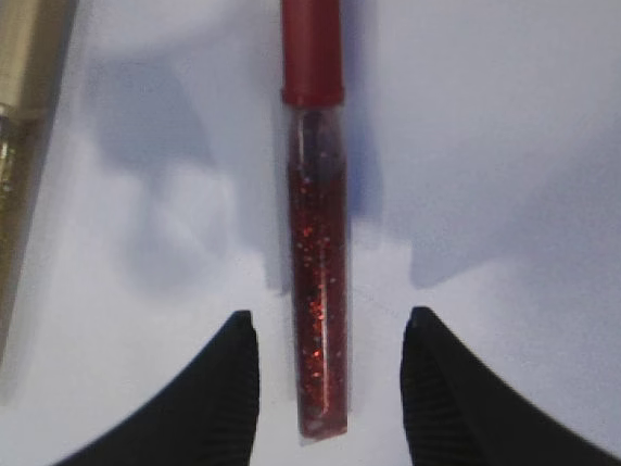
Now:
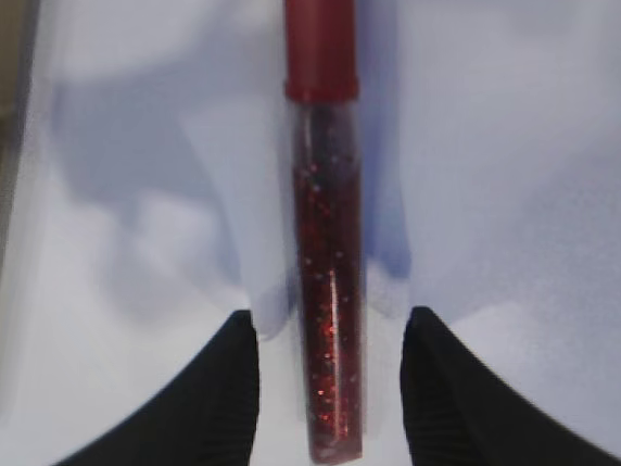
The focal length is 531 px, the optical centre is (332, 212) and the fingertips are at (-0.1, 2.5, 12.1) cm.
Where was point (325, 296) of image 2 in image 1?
[315, 277]
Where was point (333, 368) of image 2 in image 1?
[321, 344]
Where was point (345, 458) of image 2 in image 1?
[332, 432]
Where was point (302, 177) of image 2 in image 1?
[295, 171]
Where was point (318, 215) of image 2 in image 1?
[309, 204]
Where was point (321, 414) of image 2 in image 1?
[310, 387]
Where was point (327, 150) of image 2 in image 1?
[317, 147]
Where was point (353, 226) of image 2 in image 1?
[339, 214]
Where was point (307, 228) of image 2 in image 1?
[299, 216]
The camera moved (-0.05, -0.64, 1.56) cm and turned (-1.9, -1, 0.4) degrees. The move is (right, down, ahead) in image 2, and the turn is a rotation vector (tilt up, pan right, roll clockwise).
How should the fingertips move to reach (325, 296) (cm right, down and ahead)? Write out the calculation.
Match in image 1: (315, 277)
Lens distortion: small
Without the rotation = (315, 277) rotated by (1.9, 1, -0.4) degrees = (325, 259)
Shift in y = 259 − 296 = -37 px
Pixels from centre = 259 − 212 = 47 px
Depth = (focal length × move down − pixels from centre × move ahead) ÷ shift = (531 × (-0.64) − 47 × 1.56) ÷ (-37) = (-339.84 − 73.32) ÷ (-37) = -413.16 ÷ (-37) = 11.2 cm
Right of the camera = (x − centre x) × depth ÷ focal length = (325 − 332) × 11.2 ÷ 531 = -0.1 cm
Down from the camera = (y − centre y) × depth ÷ focal length = (296 − 212) × 11.2 ÷ 531 = 1.8 cm
Offset = (right, down, depth) − fingertips = (-0.1, 1.8, 11.2) − (-0.1, 2.5, 12.1) = (0.0, -0.7, -0.9) cm
Between the fingers? maybe
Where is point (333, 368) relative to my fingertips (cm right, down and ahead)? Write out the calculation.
Match in image 1: (321, 344)
Lens distortion: small
Without the rotation = (321, 344) rotated by (1.9, 1, -0.4) degrees = (331, 325)
Shift in y = 325 − 368 = -43 px
Pixels from centre = 325 − 212 = 113 px
Depth = (focal length × move down − pixels from centre × move ahead) ÷ shift = (531 × (-0.64) − 113 × 1.56) ÷ (-43) = (-339.84 − 176.28) ÷ (-43) = -516.12 ÷ (-43) = 12.0 cm
Right of the camera = (x − centre x) × depth ÷ focal length = (333 − 332) × 12.0 ÷ 531 = 0.0 cm
Down from the camera = (y − centre y) × depth ÷ focal length = (368 − 212) × 12.0 ÷ 531 = 3.5 cm
Offset = (right, down, depth) − fingertips = (0.0, 3.5, 12.0) − (-0.1, 2.5, 12.1) = (0.1, 1.0, -0.1) cm
Between the fingers? yes
